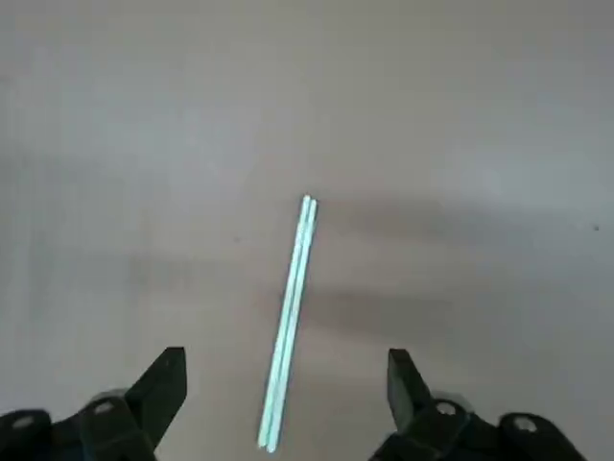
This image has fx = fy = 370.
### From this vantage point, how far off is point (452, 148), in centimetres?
around 30.0 cm

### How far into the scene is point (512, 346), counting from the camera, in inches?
around 12.6 in

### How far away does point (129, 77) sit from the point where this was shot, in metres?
around 0.295 m

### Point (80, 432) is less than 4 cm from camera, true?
no

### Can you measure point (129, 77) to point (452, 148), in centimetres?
around 26.5 cm

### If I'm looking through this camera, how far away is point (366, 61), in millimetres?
around 292 mm

